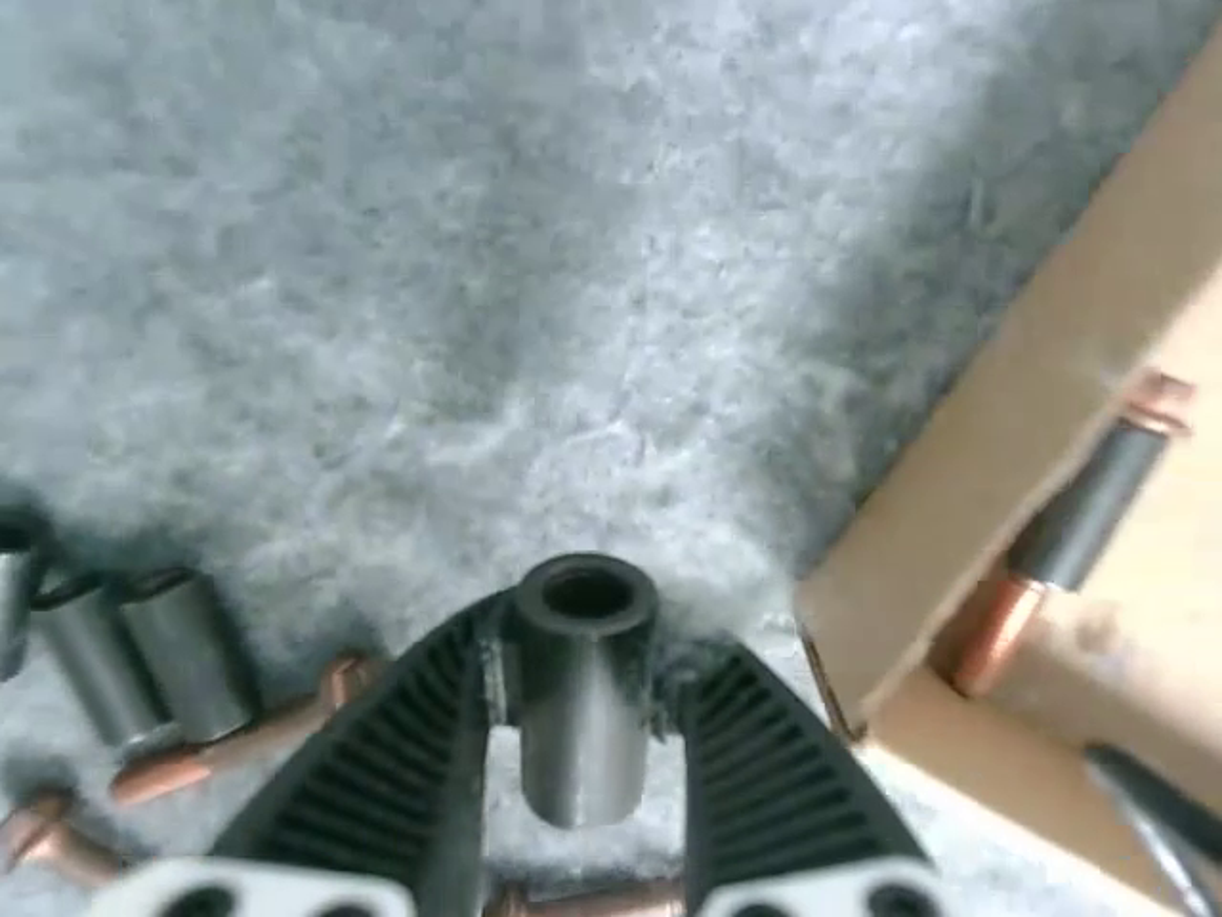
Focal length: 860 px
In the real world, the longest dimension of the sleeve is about 3.7 centimetres.
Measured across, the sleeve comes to 1.9 centimetres.
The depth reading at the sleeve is 10.8 centimetres.
